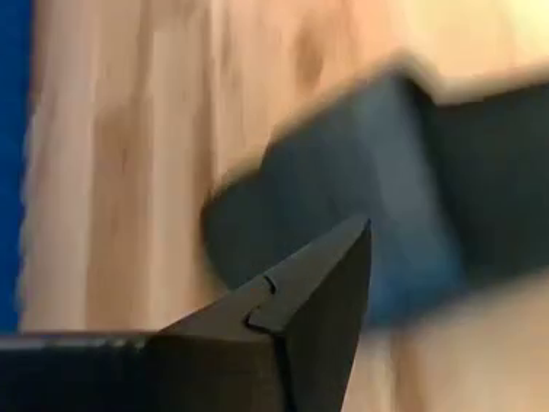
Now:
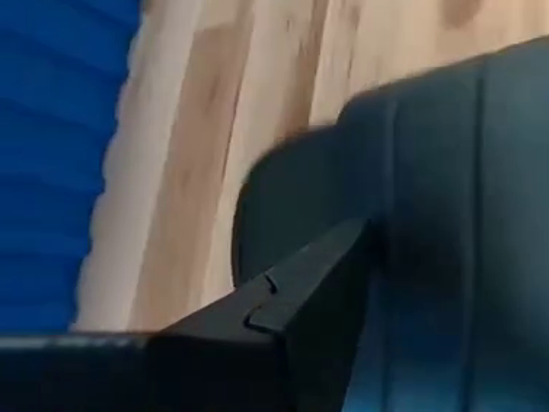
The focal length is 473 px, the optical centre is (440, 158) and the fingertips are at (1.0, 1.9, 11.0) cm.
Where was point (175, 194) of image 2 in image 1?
[107, 240]
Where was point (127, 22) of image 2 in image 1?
[20, 115]
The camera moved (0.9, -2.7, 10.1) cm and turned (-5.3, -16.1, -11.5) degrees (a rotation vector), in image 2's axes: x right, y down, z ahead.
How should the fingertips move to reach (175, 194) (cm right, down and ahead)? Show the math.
In image 1: (107, 240)
Lens distortion: small
Without the rotation = (107, 240) rotated by (5.3, 16.1, 11.5) degrees = (273, 141)
Shift in x = 273 - 175 = 98 px
Pixels from centre = 273 - 440 = -167 px
Depth = (focal length * move right - pixels from centre * move ahead) / shift = (473 * 0.9 - (-167) * 10.1) / 98 = (425.7 - (-1686.7)) / 98 = 2112.4 / 98 = 21.6 cm
Right of the camera = (x - centre x) * depth / focal length = (175 - 440) * 21.6 / 473 = -12.1 cm
Down from the camera = (y - centre y) * depth / focal length = (194 - 158) * 21.6 / 473 = 1.6 cm
From the fingertips = (right, down, depth) - fingertips = (-12.1, 1.6, 21.6) - (1.0, 1.9, 11.0) = (-13.1, -0.3, 10.6) cm
Between the fingers? no
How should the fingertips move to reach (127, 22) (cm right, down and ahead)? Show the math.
In image 1: (20, 115)
Lens distortion: small
Without the rotation = (20, 115) rotated by (5.3, 16.1, 11.5) degrees = (226, 23)
Shift in x = 226 - 127 = 99 px
Pixels from centre = 226 - 440 = -214 px
Depth = (focal length * move right - pixels from centre * move ahead) / shift = (473 * 0.9 - (-214) * 10.1) / 99 = (425.7 - (-2161.4)) / 99 = 2587.1 / 99 = 26.1 cm
Right of the camera ~ -17.5 cm
Down from the camera ~ -7.7 cm
From the fingertips = (right, down, depth) - fingertips = (-17.5, -7.7, 26.1) - (1.0, 1.9, 11.0) = (-18.5, -9.6, 15.1) cm
Between the fingers? no
